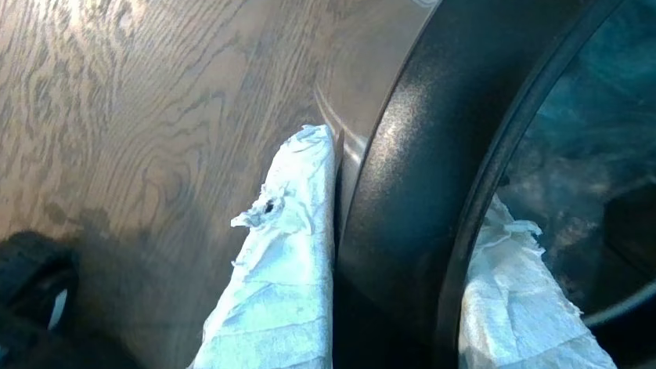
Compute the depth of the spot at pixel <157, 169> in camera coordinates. Approximately 61.5cm.
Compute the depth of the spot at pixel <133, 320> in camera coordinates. Approximately 66.2cm.
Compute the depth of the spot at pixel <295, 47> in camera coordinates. Approximately 56.6cm.
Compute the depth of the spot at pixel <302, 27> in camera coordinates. Approximately 56.1cm.
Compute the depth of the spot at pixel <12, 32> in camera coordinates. Approximately 60.5cm.
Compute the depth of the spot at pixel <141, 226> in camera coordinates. Approximately 63.2cm.
